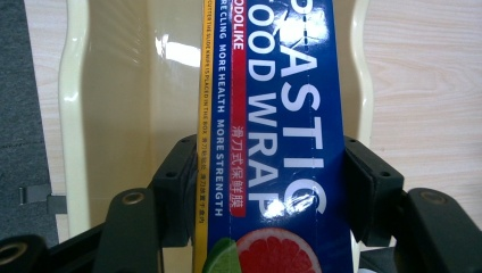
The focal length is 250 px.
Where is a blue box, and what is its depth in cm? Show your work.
Pixel: (279, 141)
Edge pixels: (210, 136), (342, 136)
Apparent size = 342 - 210 = 132 px
Actual size ≈ 4.9 cm
Depth = focal length × actual size / apparent size = 250 × 4.9 / 132 = 9.3 cm
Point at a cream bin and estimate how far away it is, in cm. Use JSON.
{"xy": [114, 114], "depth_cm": 15.8}
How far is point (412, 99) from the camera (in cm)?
33.2
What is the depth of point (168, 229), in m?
0.07
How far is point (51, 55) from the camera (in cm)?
24.0
